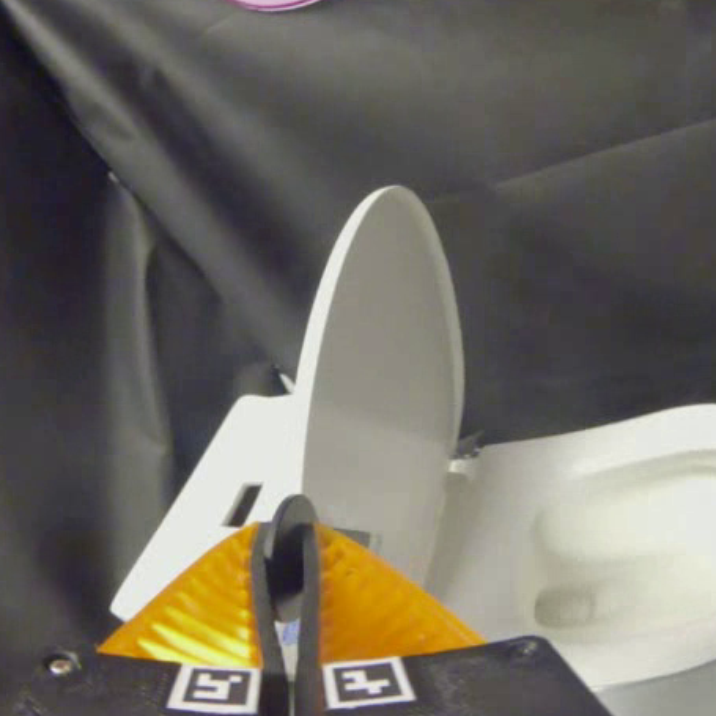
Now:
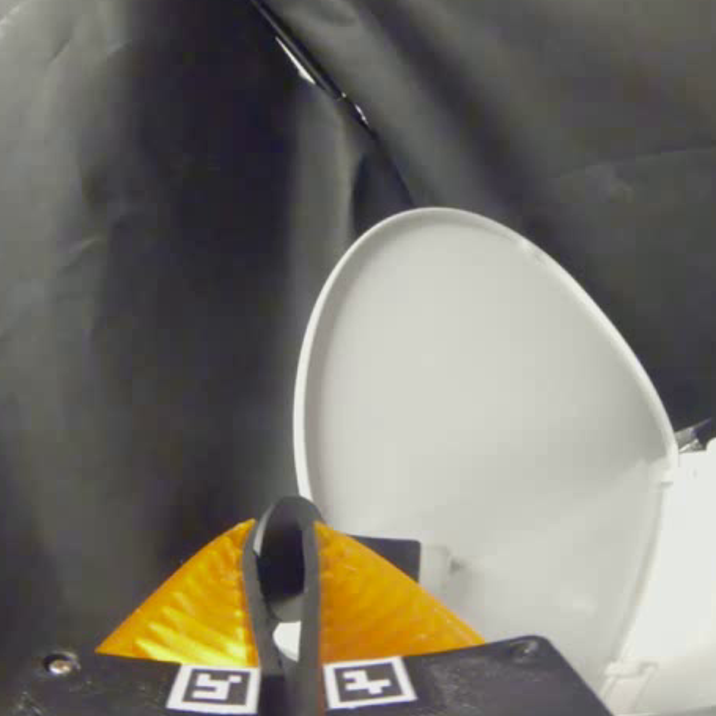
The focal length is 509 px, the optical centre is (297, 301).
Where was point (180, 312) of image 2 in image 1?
[17, 383]
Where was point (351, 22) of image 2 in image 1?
[133, 137]
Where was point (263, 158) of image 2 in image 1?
[68, 260]
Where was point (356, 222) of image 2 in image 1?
[151, 302]
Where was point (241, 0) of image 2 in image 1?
[49, 123]
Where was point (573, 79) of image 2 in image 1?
[327, 153]
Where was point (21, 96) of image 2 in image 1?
out of view
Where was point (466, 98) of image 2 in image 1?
[237, 182]
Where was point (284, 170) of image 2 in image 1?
[85, 267]
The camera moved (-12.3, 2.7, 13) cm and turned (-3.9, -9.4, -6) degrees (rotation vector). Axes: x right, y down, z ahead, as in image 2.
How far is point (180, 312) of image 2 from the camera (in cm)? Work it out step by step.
In image 1: (17, 383)
Lens distortion: too large to triangulate
Depth by eye ≈ 35.0 cm
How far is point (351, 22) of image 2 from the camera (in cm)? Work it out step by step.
In image 1: (133, 137)
Lens distortion: too large to triangulate
Depth by eye ≈ 43.1 cm
